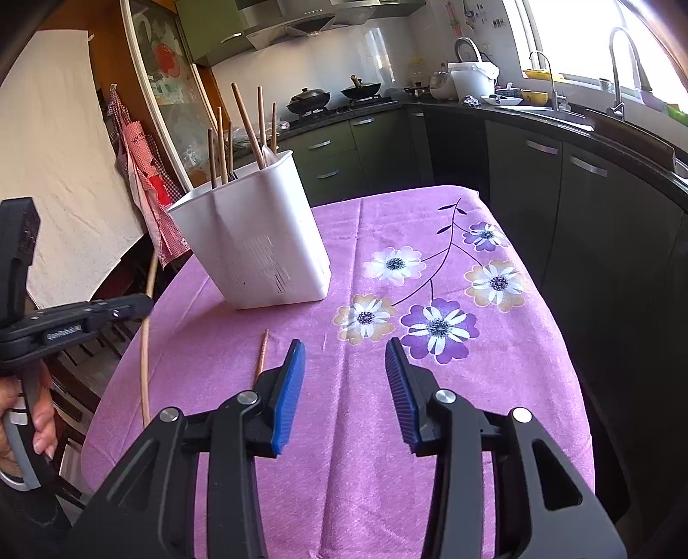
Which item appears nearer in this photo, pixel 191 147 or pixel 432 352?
pixel 432 352

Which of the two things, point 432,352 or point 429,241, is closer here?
point 432,352

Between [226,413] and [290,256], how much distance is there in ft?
0.655

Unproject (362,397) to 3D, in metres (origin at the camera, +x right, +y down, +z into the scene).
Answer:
(0.017, 0.090, 0.197)

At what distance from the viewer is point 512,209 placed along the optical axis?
83.1 centimetres

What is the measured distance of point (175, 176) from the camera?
1.031 metres

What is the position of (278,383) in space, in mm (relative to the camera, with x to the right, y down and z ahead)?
(-22, 34, 85)

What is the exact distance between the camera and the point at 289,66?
5.146 feet

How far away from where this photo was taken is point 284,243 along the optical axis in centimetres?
24.6

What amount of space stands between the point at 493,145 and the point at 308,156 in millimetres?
1194

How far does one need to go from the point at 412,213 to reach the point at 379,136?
58.05 inches

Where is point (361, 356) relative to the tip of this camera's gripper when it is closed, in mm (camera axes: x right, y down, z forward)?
(16, 27, 98)

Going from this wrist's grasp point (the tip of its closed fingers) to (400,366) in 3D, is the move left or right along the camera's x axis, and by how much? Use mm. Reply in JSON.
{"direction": "right", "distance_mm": 22}

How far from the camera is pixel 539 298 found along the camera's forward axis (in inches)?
8.23

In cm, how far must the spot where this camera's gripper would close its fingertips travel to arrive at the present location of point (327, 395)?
9.6

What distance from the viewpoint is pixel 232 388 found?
23.5 cm

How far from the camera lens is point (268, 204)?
21.6 centimetres

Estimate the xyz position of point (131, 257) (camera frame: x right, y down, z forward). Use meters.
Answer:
(-1.566, -0.196, 1.512)

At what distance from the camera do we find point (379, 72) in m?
1.677

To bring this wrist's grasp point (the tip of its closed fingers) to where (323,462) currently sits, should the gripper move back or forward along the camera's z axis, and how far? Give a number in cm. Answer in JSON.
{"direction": "forward", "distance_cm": 3.4}

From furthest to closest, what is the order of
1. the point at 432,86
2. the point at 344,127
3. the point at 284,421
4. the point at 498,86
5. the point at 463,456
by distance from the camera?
1. the point at 344,127
2. the point at 432,86
3. the point at 498,86
4. the point at 284,421
5. the point at 463,456

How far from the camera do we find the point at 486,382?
0.172 m

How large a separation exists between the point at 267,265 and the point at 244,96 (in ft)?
7.190

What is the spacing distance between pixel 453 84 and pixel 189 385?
155.6 centimetres

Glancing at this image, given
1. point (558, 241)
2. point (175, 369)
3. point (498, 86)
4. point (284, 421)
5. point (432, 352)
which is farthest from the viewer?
point (498, 86)

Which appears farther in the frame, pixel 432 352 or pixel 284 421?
pixel 432 352

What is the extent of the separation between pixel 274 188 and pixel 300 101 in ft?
5.748
